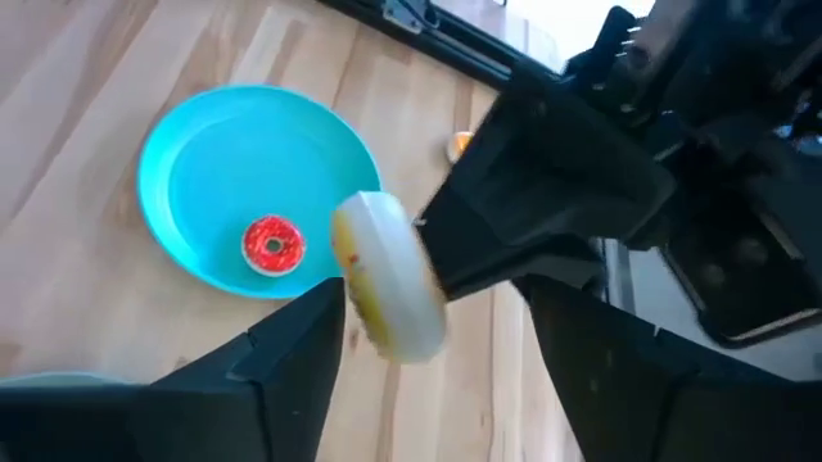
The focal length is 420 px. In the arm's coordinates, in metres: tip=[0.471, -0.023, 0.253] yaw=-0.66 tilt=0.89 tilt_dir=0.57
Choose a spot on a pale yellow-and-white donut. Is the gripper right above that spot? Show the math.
Pale yellow-and-white donut: at (387, 275)
Going straight down, the gripper lands at: (449, 299)
Error right in the image ≈ -0.021 m
Error up in the image ≈ 0.000 m
Image right, in the arm's axes = (cos(yaw), sin(yaw)) = (cos(-0.66), sin(-0.66)) = (0.790, -0.613)
Image up, in the arm's axes = (-sin(yaw), cos(yaw)) = (0.613, 0.790)
Move = error right × image right + error up × image up = -0.021 × (0.790, -0.613) + 0.000 × (0.613, 0.790) = (-0.017, 0.013) m
New position = tip + move = (0.471, -0.023) + (-0.017, 0.013) = (0.454, -0.010) m
Distance to move = √((-0.017)² + 0.013²) = 0.021 m
Lined up (within 0.02 m)? 0.021 ≥ 0.02, so no
